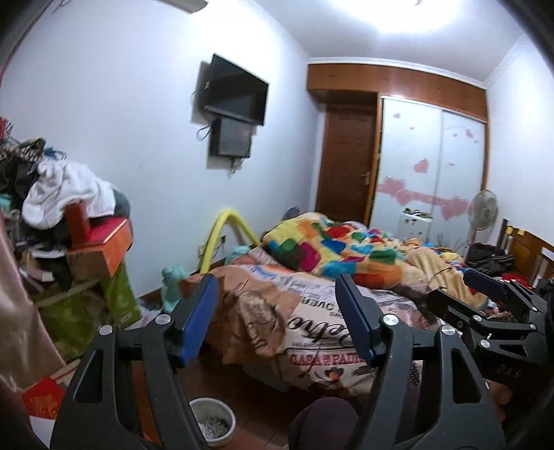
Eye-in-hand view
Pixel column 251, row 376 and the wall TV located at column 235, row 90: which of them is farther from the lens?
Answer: wall TV located at column 235, row 90
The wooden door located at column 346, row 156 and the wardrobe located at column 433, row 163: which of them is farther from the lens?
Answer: wooden door
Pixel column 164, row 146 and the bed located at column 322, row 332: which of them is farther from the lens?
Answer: pixel column 164, row 146
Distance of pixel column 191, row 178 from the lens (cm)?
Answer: 133.7
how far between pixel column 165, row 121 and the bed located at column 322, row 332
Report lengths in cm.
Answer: 131.3
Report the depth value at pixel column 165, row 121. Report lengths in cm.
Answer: 102.8
